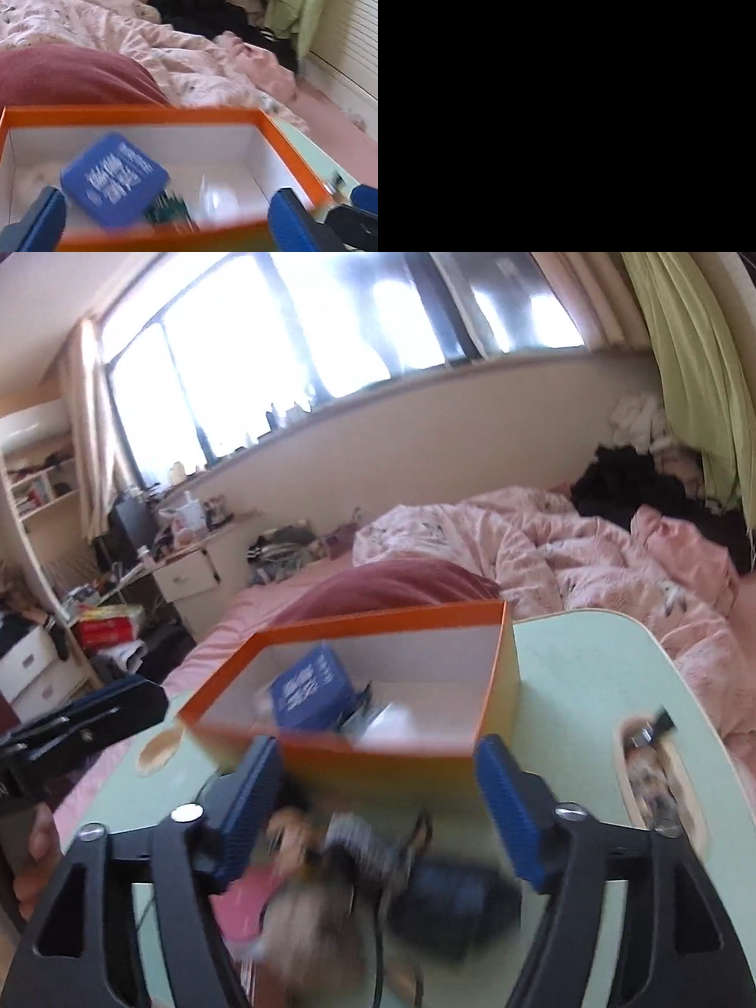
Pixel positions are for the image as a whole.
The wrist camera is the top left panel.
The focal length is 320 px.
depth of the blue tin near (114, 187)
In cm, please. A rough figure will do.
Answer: I'd estimate 23 cm.
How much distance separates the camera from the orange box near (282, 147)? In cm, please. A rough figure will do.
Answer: 28 cm, roughly.
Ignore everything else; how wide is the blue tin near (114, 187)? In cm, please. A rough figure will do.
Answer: The blue tin near (114, 187): about 7 cm.
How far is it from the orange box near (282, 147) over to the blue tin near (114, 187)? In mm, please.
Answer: Around 153 mm.
